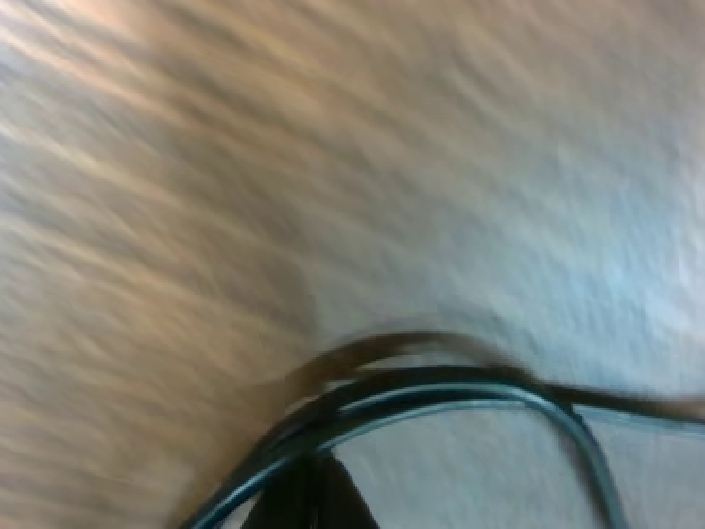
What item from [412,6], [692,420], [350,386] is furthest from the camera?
[692,420]

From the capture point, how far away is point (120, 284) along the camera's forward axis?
76mm

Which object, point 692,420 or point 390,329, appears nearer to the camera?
point 390,329

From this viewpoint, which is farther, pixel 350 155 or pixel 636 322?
pixel 636 322

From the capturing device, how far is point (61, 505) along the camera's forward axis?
0.088 meters

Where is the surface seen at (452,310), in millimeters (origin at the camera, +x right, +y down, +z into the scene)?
(14, 7, 90)

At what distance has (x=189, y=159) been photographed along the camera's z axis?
0.072 metres

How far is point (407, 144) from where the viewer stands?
78 millimetres

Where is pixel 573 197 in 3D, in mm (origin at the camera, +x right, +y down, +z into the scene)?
(31, -9, 87)

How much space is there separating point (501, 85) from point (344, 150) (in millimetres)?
21

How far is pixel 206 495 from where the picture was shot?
94mm

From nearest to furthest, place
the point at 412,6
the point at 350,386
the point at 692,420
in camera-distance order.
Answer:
the point at 412,6 → the point at 350,386 → the point at 692,420

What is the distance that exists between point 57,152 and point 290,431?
2.01 inches

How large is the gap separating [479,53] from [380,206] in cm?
2.2

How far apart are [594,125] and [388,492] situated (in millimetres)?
65

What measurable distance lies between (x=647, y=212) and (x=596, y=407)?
35 mm

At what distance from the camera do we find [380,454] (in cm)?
9.9

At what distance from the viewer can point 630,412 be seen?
108 millimetres

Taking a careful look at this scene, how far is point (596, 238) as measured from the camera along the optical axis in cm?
9.1

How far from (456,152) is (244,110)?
0.028 metres

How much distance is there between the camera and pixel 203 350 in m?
0.083

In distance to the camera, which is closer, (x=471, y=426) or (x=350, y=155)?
(x=350, y=155)

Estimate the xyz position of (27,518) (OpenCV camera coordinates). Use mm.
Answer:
(-48, 38, 87)
